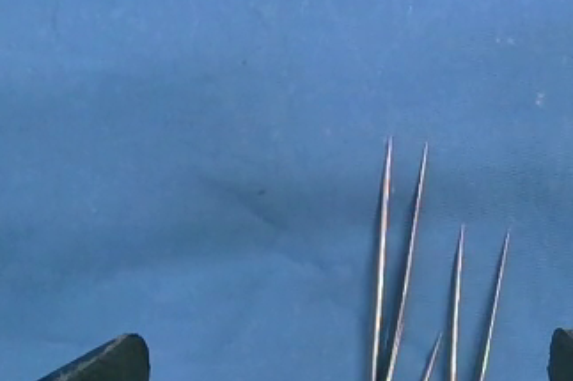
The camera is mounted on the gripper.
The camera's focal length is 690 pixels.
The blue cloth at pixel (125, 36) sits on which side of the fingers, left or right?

left

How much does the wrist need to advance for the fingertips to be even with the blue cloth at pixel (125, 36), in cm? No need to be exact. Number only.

11

